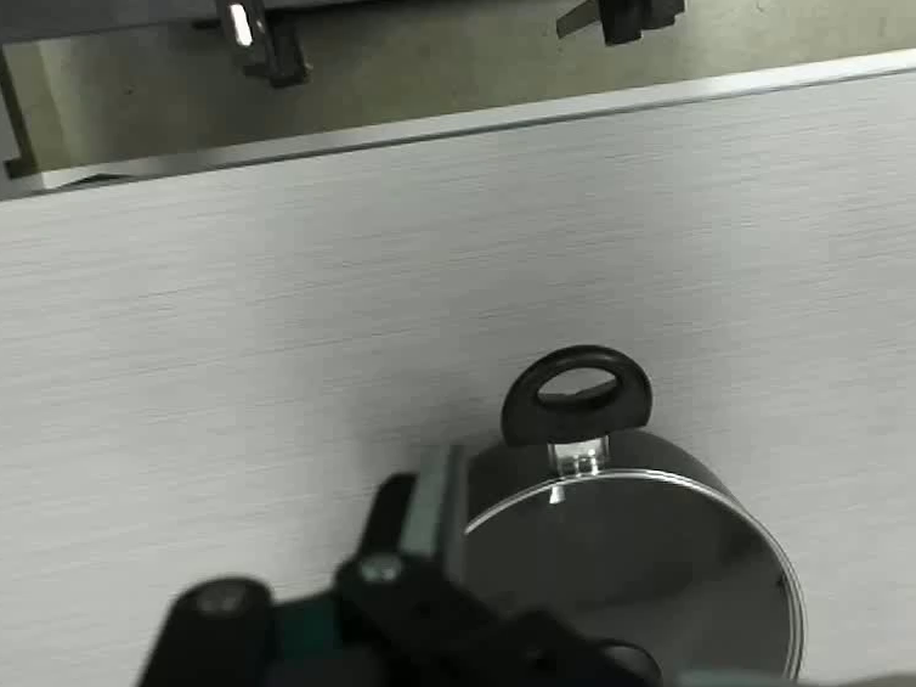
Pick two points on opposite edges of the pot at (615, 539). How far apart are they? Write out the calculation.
Actual span ~ 21.4 cm
Opposite edges: (488, 448), (799, 589)
Span in pixels = sqrt((799 - 488)**2 + (589 - 448)**2) = 341 px
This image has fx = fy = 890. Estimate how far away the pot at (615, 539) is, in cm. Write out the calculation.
Depth = focal length * actual span / span in pixels = 890 * 21.4 / 341 = 55.9 cm
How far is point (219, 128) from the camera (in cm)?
151.2
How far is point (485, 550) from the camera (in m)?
0.580
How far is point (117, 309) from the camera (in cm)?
53.9
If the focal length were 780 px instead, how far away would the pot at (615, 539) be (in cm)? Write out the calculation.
Depth = focal length * actual span / span in pixels = 780 * 21.4 / 341 = 49.0 cm
